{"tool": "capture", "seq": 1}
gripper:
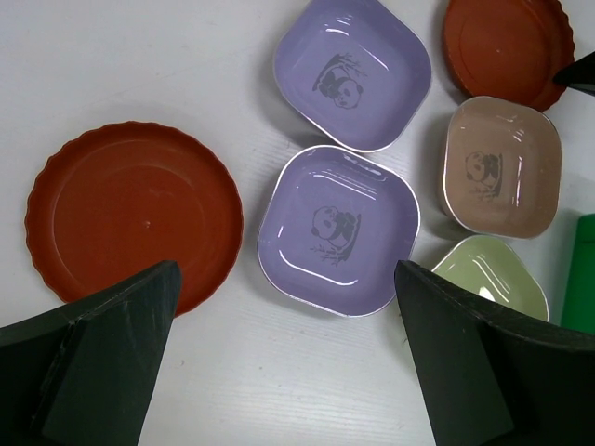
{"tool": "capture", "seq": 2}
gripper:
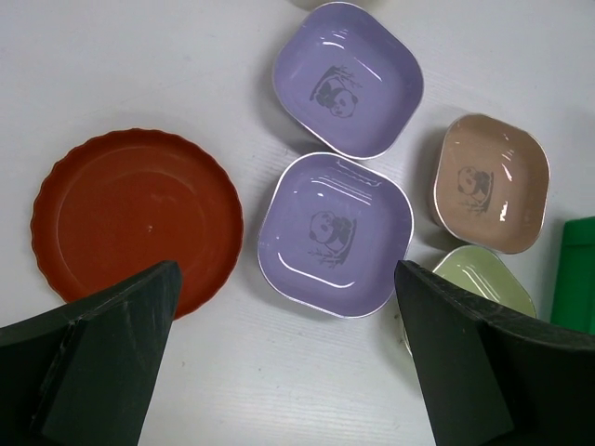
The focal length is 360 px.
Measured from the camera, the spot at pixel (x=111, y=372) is 10cm away.
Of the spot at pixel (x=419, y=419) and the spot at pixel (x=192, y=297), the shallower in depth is the spot at pixel (x=192, y=297).
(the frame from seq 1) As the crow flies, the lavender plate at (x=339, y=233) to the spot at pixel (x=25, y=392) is 31cm.
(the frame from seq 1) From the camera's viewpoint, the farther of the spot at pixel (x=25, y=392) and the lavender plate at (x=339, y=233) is the lavender plate at (x=339, y=233).
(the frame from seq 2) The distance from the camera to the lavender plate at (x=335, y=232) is 38cm.
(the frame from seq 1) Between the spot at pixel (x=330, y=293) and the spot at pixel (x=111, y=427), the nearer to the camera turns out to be the spot at pixel (x=111, y=427).
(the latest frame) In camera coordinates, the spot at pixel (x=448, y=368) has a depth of 10cm.
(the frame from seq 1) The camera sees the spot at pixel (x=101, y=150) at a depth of 31cm.
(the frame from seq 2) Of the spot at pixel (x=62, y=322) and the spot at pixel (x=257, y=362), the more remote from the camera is the spot at pixel (x=257, y=362).
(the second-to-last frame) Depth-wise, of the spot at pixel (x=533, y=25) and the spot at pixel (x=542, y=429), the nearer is the spot at pixel (x=542, y=429).
